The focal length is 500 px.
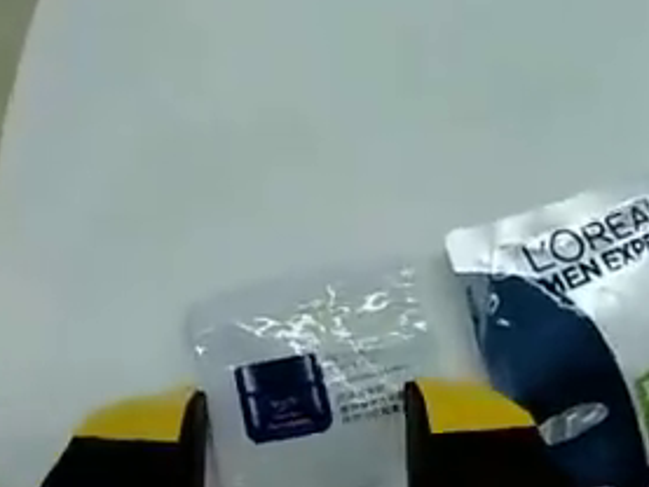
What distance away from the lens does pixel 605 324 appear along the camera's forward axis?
0.433ft

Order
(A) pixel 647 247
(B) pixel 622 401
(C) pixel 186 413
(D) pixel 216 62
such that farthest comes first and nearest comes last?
(D) pixel 216 62 → (A) pixel 647 247 → (B) pixel 622 401 → (C) pixel 186 413

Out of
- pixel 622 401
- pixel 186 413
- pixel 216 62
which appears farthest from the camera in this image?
pixel 216 62

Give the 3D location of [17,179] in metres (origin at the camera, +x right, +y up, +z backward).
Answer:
(-0.115, 0.020, -0.159)

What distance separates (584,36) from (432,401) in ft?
0.62

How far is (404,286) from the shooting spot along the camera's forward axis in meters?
0.14

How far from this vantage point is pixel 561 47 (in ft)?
0.62

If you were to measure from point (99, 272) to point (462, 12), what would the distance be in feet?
0.59

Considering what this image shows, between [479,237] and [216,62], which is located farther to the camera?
[216,62]

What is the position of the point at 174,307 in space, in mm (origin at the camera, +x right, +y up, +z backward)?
(-44, -20, -141)

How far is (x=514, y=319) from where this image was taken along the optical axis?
0.13 metres

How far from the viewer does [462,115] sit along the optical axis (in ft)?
0.56

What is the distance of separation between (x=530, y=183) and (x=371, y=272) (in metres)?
0.06

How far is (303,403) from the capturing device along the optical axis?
0.13m

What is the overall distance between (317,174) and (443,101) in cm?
5.7

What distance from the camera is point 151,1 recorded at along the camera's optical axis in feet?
0.66

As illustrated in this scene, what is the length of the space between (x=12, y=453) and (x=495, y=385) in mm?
141

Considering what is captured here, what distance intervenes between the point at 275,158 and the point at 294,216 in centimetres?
2.3

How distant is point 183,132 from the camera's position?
0.17 meters

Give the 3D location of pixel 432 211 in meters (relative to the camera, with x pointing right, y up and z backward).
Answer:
(0.034, 0.009, -0.154)

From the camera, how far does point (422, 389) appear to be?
9.5cm
